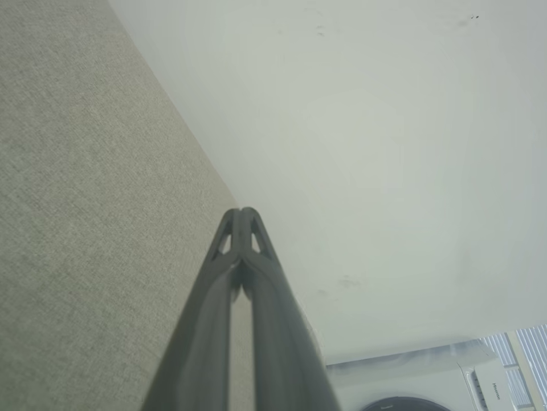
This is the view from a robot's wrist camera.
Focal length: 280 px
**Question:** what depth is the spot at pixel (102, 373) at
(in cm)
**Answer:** 16.2 cm

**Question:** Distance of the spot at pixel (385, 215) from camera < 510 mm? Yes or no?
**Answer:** no

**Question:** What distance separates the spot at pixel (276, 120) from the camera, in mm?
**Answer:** 616 mm

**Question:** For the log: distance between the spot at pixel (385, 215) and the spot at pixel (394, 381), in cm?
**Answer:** 80.2 cm

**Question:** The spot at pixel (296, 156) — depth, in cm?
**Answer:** 66.6 cm

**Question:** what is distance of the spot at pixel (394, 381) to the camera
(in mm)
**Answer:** 1162 mm

